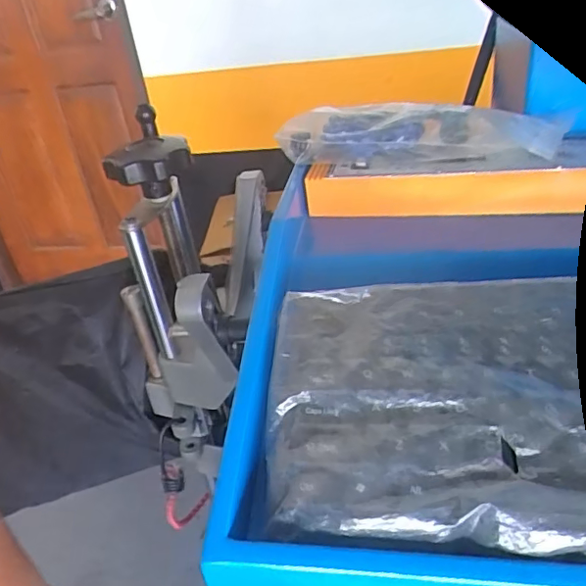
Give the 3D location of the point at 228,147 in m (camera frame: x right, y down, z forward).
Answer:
(-0.193, -0.438, 1.652)

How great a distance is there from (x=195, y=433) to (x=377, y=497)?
12.89 inches

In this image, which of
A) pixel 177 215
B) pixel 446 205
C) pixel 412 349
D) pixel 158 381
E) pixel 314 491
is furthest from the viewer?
pixel 158 381

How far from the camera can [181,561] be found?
128.0 cm

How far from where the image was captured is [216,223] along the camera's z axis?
1610mm

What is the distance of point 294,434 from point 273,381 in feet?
0.101

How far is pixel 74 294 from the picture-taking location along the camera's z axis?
1.746 ft

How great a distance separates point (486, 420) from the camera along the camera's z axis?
0.242 m

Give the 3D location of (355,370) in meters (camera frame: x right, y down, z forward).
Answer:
(0.031, 0.039, 0.273)

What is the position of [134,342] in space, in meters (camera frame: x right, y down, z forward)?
(-0.161, 0.050, 0.558)

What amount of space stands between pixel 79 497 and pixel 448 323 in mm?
1257

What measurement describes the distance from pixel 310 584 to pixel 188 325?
0.215 meters

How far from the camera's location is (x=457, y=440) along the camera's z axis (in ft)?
0.789

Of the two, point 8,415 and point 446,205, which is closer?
point 446,205

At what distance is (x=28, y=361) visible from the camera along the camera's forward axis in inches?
21.46

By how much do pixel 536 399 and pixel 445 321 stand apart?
0.058m

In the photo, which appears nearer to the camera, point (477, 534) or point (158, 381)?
point (477, 534)

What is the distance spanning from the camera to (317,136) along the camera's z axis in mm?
415

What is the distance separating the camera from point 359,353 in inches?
10.94

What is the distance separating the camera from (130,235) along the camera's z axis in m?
0.433

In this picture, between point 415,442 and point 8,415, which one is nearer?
point 415,442

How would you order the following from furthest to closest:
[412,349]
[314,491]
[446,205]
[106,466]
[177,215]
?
1. [106,466]
2. [177,215]
3. [446,205]
4. [412,349]
5. [314,491]

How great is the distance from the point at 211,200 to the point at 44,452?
3.618ft
